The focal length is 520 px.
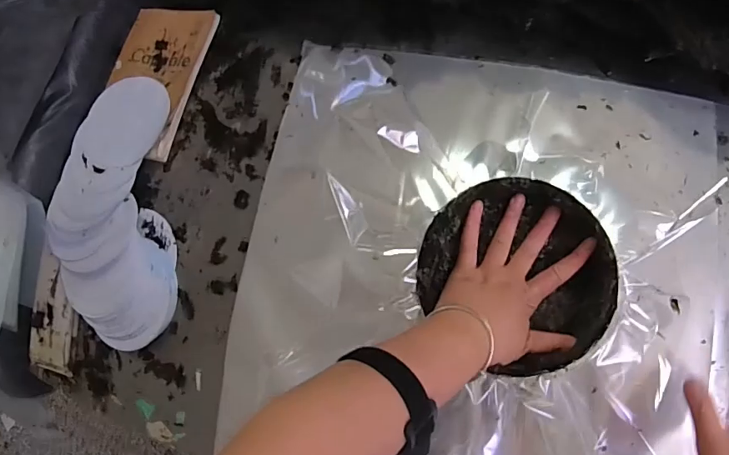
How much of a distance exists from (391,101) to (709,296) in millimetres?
405

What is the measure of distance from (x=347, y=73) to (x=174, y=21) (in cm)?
27.1

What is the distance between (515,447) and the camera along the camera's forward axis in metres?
0.398

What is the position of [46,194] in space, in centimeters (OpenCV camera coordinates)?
(-40.8, -3.3, 56.2)

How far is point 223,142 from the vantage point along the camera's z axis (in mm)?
589

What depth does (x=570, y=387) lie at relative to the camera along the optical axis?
404 mm

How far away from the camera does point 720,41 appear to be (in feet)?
1.415

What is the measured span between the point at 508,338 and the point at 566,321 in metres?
0.065

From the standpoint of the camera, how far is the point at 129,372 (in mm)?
546

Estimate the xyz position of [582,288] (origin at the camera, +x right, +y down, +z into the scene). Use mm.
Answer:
(198, 59, 441)

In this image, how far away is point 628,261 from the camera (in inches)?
17.50

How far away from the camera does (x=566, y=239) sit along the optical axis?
456 mm

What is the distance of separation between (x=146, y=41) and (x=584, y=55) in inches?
22.45

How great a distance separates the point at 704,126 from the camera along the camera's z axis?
0.491m

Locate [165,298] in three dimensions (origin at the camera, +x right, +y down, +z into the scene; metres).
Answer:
(-0.221, 0.080, 0.535)

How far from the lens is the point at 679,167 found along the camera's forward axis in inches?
19.13
